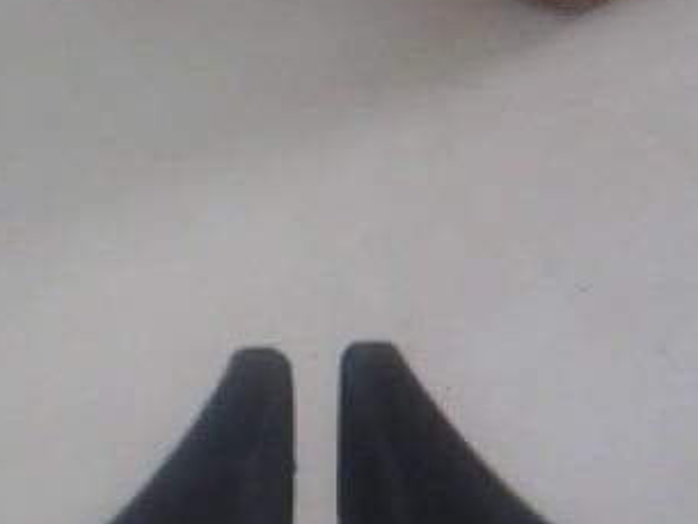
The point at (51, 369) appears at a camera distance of 19.1in.
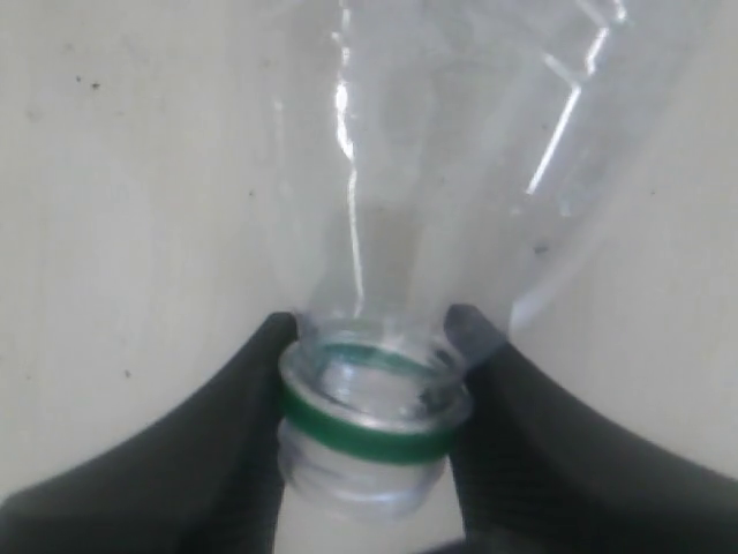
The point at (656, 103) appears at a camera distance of 4.8in.
